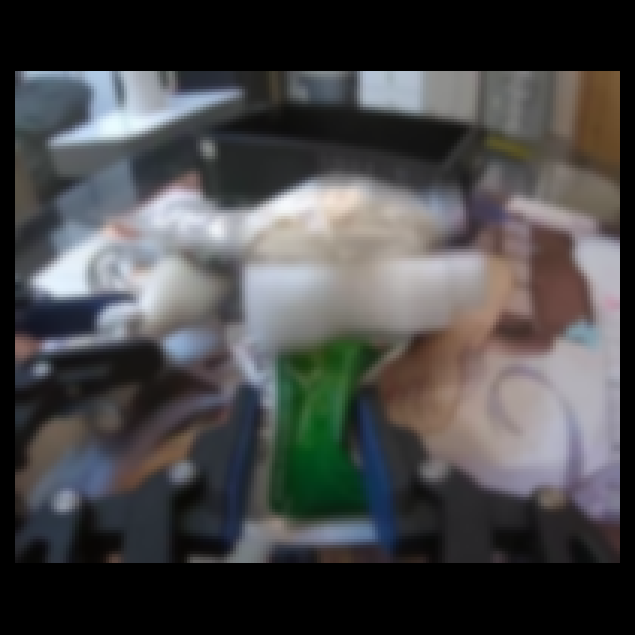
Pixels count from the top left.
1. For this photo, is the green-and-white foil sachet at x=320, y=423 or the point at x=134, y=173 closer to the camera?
the green-and-white foil sachet at x=320, y=423
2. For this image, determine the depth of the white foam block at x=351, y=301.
11.8 cm
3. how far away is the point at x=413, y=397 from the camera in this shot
16.8 cm
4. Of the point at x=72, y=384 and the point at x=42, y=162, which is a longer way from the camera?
the point at x=42, y=162
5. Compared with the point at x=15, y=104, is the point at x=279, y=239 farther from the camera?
no
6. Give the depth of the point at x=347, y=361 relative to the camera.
12.1 cm
